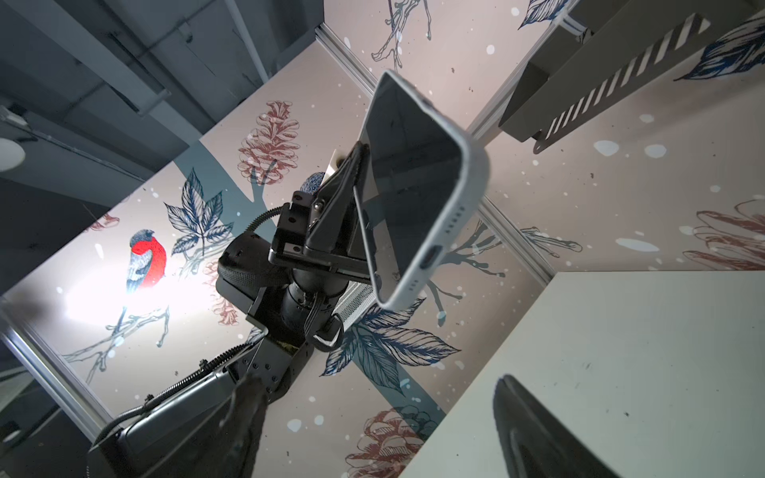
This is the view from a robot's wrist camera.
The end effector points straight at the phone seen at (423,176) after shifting 2 cm right and 6 cm up.
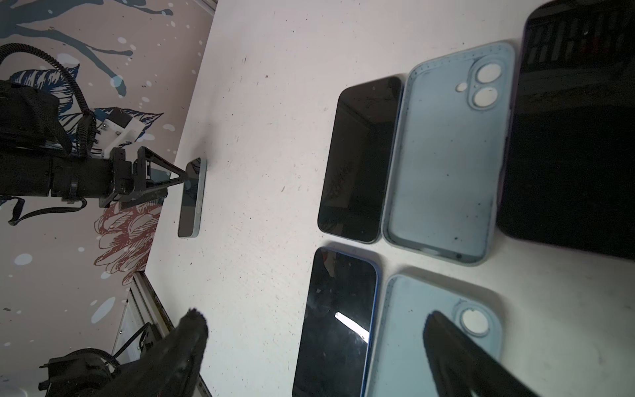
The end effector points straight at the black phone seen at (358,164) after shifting 4 cm right and 1 cm up.
